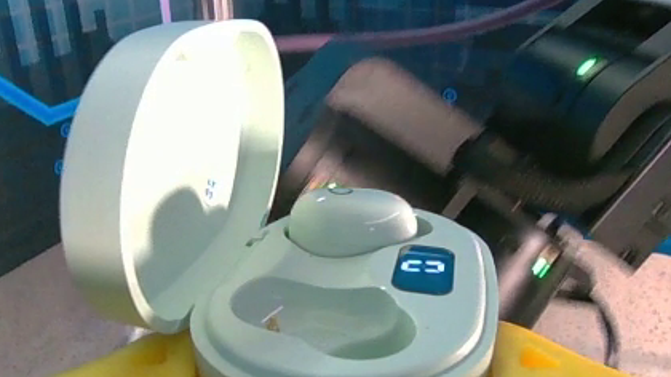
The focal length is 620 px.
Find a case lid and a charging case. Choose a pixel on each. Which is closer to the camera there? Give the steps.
Case lid: pixel (173, 146), depth ≈ 9.3 cm
Charging case: pixel (341, 369), depth ≈ 6.6 cm
Depths: 6.6 < 9.3
Closer to the camera: charging case
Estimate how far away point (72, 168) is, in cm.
6.5
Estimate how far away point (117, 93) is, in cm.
6.7
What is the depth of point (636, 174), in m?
0.187
